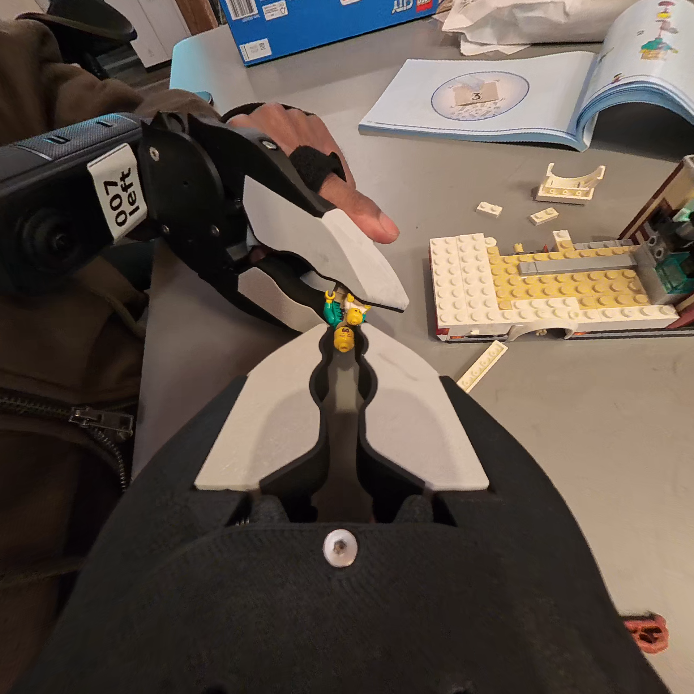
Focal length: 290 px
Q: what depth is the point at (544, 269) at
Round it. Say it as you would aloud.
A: sixteen centimetres
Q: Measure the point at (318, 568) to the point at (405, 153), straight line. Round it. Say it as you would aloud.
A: thirty-one centimetres
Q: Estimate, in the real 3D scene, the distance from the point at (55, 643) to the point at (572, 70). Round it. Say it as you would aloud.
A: forty-three centimetres
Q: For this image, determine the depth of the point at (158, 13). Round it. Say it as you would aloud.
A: two hundred forty-eight centimetres
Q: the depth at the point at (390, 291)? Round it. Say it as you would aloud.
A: thirteen centimetres
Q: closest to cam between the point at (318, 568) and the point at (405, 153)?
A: the point at (318, 568)
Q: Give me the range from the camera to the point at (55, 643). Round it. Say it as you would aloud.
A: four centimetres
